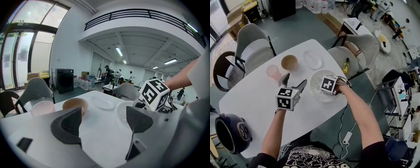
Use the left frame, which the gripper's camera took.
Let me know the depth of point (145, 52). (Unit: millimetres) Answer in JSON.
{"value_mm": 3194}
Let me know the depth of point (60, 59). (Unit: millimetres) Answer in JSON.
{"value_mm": 2361}
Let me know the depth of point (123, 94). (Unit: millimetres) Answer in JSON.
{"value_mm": 1409}
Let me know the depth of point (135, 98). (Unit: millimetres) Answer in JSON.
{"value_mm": 1108}
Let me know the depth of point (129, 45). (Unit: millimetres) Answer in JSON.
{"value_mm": 2812}
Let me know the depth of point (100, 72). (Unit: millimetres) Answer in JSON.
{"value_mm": 5235}
